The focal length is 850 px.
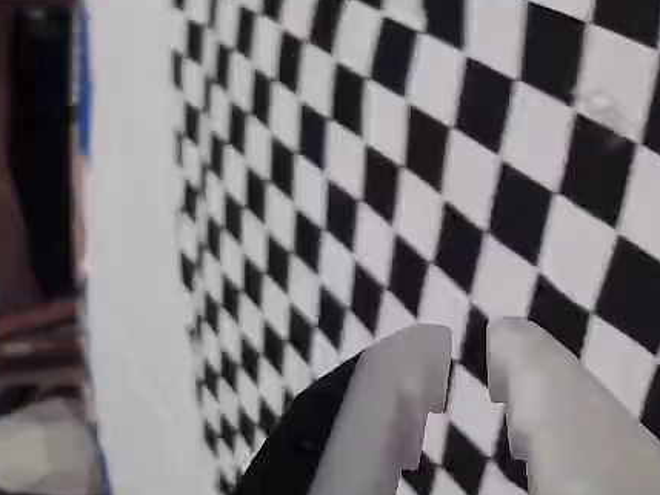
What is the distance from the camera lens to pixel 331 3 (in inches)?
10.53

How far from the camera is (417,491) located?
10.49 inches

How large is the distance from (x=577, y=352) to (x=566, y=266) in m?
0.021

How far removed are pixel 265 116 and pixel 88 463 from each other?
1279mm

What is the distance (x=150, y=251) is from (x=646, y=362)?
1.239 ft

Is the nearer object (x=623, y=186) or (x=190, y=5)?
(x=623, y=186)

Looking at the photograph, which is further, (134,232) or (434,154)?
(134,232)

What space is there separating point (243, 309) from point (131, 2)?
212 mm

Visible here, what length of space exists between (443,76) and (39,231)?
0.750 metres

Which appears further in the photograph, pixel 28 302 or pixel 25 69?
pixel 25 69

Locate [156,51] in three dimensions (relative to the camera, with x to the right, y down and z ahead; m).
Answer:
(-0.096, -0.105, 0.439)

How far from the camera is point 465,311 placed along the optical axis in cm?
23.0

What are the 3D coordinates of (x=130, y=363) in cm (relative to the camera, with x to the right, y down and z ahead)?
(-14.9, 8.6, 59.9)

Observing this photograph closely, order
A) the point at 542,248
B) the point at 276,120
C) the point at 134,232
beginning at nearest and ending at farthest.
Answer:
the point at 542,248 → the point at 276,120 → the point at 134,232

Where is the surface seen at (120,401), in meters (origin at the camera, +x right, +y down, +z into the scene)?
(-0.173, 0.127, 0.657)

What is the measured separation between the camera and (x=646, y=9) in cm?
15.6

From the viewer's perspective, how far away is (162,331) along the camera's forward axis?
50.4 cm

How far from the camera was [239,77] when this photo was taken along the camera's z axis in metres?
0.340

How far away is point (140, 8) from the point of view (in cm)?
45.8

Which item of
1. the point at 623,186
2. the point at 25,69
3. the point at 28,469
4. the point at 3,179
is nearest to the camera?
the point at 623,186

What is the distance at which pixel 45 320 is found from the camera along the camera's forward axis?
2.786ft

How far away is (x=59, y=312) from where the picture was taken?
0.852 metres

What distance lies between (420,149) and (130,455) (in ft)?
1.700
